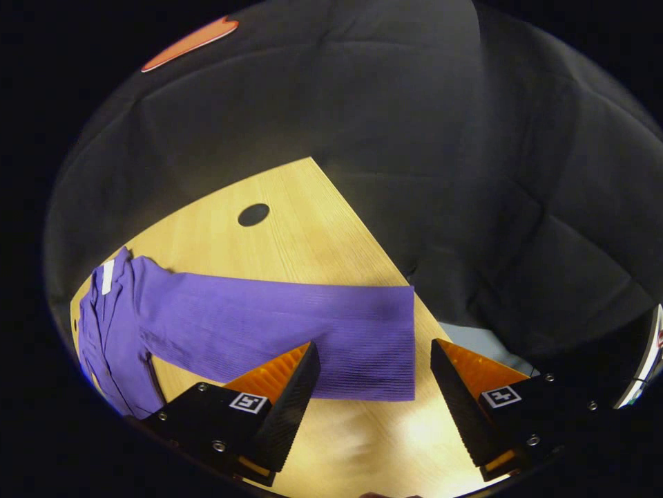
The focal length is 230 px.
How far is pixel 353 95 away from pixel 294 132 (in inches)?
5.66

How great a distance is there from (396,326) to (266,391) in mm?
143

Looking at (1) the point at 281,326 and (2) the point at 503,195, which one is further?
(2) the point at 503,195

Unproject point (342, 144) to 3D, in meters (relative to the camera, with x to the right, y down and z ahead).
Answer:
(0.015, -0.259, 0.439)

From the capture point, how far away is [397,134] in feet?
1.404

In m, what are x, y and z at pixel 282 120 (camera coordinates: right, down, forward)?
(-0.104, -0.274, 0.350)

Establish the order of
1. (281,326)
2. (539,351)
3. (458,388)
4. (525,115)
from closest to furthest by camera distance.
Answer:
(458,388) → (281,326) → (525,115) → (539,351)

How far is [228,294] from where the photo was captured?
0.793ft

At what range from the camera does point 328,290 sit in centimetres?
22.9

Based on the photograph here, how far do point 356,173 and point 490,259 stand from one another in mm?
529

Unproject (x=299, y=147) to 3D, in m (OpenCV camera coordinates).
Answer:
(-0.076, -0.241, 0.422)

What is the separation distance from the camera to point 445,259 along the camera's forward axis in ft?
2.546

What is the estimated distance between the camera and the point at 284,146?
16.08 inches

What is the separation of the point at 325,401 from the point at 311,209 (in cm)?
27.8

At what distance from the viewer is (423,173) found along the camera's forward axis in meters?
0.520

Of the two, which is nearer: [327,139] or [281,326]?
[281,326]

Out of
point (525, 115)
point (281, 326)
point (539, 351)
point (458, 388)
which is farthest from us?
point (539, 351)

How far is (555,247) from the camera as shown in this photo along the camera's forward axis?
0.301 m

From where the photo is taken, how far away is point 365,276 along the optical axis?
0.236 meters

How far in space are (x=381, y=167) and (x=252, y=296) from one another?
44.4 cm

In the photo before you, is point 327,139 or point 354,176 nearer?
point 327,139

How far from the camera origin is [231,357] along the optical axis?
0.189 m

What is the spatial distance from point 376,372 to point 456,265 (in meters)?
0.748
